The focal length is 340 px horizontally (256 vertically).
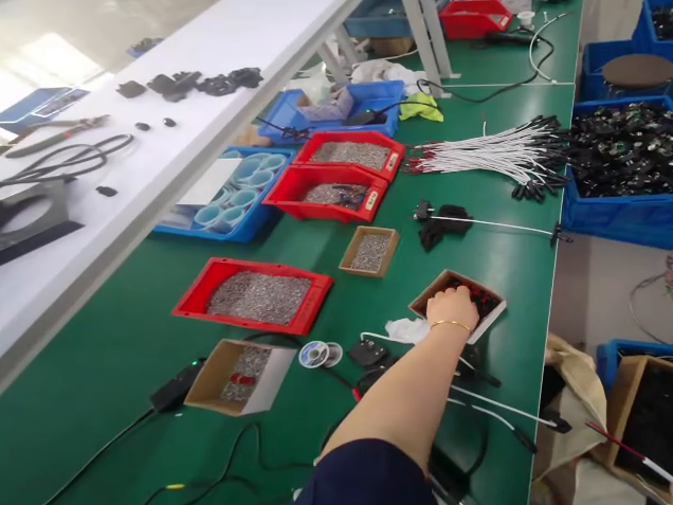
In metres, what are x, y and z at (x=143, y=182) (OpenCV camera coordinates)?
(-0.203, -0.108, 0.462)

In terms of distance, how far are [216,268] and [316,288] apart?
228 millimetres

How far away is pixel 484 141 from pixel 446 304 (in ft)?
2.097

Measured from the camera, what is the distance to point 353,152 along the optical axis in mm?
922

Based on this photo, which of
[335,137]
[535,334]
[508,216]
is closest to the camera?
[535,334]

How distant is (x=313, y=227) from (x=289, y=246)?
8.4 cm

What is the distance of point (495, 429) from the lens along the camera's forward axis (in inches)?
21.86

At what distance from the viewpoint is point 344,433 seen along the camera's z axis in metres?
0.327

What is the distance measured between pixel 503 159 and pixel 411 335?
0.587m

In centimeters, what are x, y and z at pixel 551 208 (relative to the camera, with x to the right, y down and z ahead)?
(47.9, -12.7, 67.1)

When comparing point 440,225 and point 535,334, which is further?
point 440,225

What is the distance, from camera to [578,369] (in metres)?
0.684

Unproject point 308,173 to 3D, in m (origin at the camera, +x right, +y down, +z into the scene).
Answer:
(-0.070, -0.273, 0.938)

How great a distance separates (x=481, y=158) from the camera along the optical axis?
78.5 cm

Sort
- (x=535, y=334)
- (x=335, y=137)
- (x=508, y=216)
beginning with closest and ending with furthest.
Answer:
(x=535, y=334) → (x=508, y=216) → (x=335, y=137)

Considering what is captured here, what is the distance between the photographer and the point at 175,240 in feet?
3.624

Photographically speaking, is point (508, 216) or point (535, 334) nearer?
point (535, 334)

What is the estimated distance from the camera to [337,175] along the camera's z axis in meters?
0.919

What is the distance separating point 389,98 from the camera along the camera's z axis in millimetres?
1037

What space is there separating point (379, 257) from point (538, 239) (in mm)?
367

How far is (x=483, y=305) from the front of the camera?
627mm

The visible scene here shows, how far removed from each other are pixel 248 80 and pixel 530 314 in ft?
2.289
